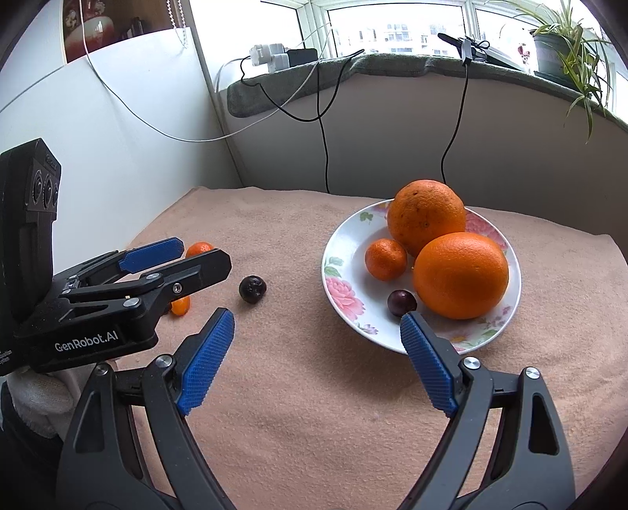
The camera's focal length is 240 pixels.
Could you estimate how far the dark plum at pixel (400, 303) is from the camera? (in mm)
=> The dark plum at pixel (400, 303) sits about 171 mm away.
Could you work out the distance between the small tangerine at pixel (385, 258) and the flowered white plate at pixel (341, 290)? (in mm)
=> Around 44 mm, point to point.
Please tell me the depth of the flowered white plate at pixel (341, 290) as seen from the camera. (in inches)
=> Maybe 7.4 in.
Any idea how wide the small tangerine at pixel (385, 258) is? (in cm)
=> Approximately 3.7 cm.
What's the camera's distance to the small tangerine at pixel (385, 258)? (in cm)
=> It's about 19.3 cm away.
